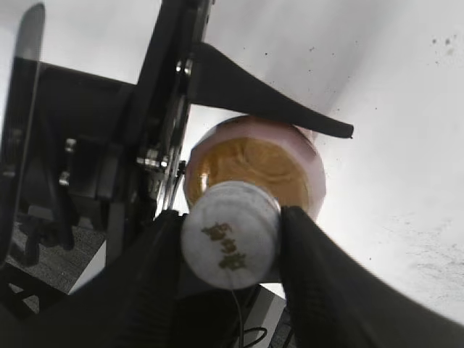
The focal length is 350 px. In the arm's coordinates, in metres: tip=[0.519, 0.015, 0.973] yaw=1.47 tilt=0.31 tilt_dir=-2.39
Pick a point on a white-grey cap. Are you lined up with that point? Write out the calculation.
White-grey cap: pixel (230, 233)
Where the gripper would land: (230, 235)
Offset right in the picture: about 0.004 m
Offset up in the picture: about 0.009 m
Picture right, in the arm's axes = (cos(yaw), sin(yaw)) = (cos(1.47), sin(1.47)) = (0.101, 0.995)
Picture up, in the arm's axes = (-sin(yaw), cos(yaw)) = (-0.995, 0.101)
Move = offset right * picture right + offset up * picture up = 0.004 * (0.101, 0.995) + 0.009 * (-0.995, 0.101) = (-0.009, 0.005) m
New position = tip + move = (0.519, 0.015) + (-0.009, 0.005) = (0.510, 0.020) m
Length of the move = sqrt((-0.009)^2 + 0.005^2) = 0.010 m
Lined up (within 0.02 m)? 0.010 < 0.02, so yes
